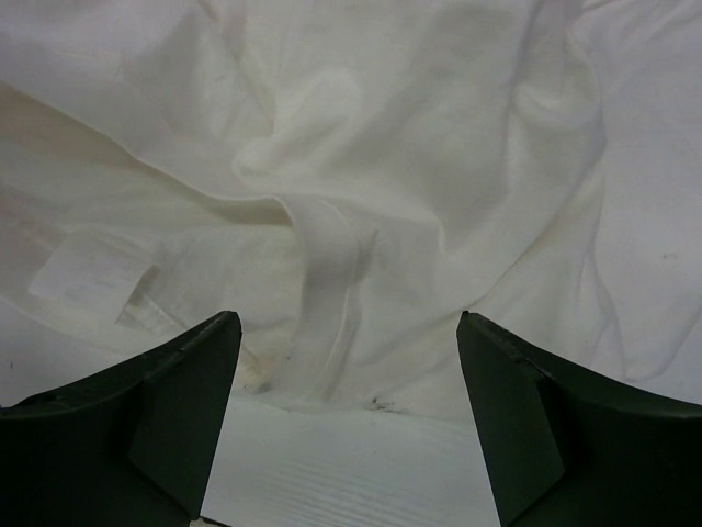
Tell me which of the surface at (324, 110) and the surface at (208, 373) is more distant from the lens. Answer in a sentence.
Of the two, the surface at (324, 110) and the surface at (208, 373), the farther is the surface at (324, 110).

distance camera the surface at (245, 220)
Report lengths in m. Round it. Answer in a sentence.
In this image, the depth of the surface at (245, 220) is roughly 0.20 metres.

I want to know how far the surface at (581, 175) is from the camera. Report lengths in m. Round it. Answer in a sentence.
From where the picture was taken, the surface at (581, 175) is about 0.20 metres away.

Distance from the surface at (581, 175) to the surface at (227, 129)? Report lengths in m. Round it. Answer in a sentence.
Measured in 3D, the distance from the surface at (227, 129) to the surface at (581, 175) is 0.17 metres.

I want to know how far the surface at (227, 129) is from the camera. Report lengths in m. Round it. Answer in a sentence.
The surface at (227, 129) appears at a camera distance of 0.20 metres.

